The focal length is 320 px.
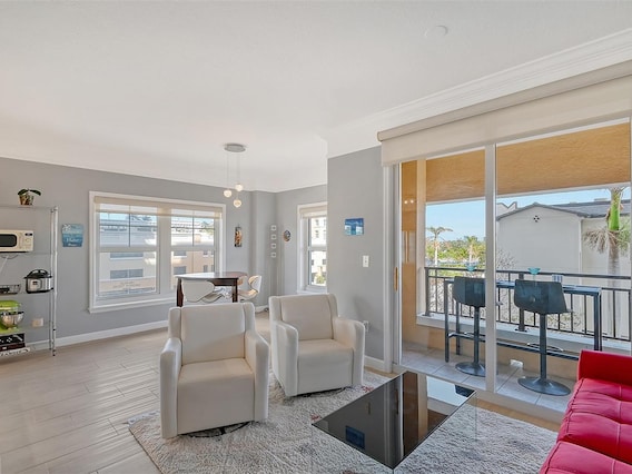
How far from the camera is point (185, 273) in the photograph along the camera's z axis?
555 centimetres

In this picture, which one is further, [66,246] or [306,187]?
[306,187]

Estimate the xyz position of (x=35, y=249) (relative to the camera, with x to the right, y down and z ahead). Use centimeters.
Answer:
(-361, 16, 398)

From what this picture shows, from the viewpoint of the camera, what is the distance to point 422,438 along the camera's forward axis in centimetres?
179

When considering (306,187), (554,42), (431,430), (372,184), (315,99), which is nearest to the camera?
(431,430)

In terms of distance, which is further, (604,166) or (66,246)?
(66,246)

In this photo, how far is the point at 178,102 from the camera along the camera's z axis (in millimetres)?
3022

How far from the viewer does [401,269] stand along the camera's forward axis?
3.53m

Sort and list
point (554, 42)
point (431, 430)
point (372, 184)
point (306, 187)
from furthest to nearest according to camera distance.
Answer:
point (306, 187) → point (372, 184) → point (554, 42) → point (431, 430)

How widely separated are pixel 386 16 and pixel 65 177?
4534 mm

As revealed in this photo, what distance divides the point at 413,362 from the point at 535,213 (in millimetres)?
1871

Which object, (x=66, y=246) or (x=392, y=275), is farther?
(x=66, y=246)

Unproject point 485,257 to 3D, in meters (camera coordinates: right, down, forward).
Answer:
(1.50, 0.18, 2.93)

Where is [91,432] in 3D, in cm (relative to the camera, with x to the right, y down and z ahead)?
(-164, 142, 228)

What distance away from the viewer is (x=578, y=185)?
270 cm

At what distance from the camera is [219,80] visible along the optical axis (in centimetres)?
262

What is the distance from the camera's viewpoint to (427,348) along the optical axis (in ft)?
11.6

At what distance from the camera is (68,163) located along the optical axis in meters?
4.27

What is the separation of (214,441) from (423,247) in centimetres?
262

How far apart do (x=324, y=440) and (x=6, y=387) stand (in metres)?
3.10

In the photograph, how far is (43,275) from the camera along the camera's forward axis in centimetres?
383

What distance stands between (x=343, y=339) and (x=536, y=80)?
2.68 metres

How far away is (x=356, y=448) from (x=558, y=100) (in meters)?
2.73
